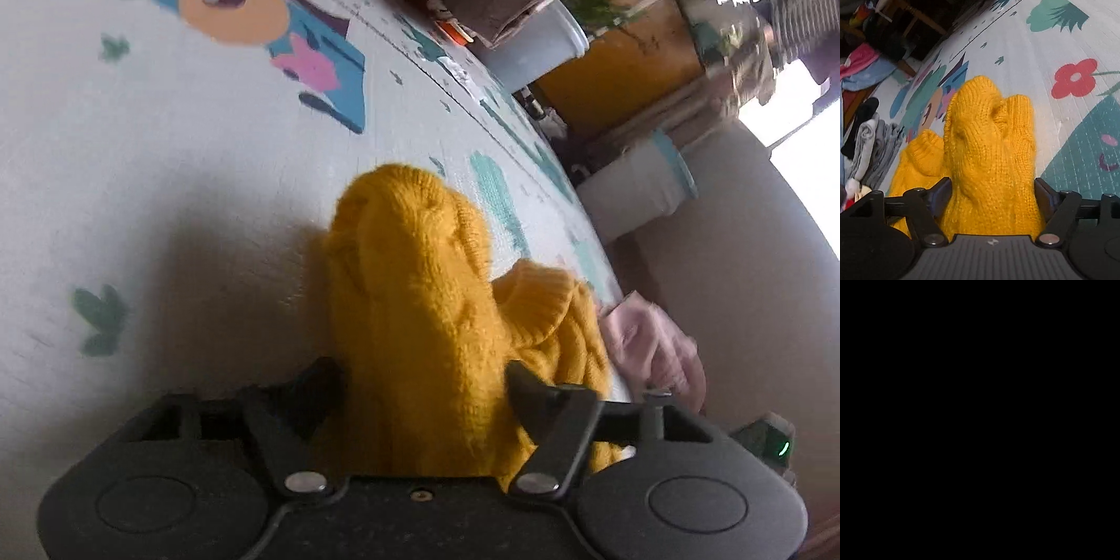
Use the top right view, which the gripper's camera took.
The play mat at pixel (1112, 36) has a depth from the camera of 157mm.
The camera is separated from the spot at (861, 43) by 1012mm.
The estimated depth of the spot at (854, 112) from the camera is 849mm.
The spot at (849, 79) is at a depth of 857mm.
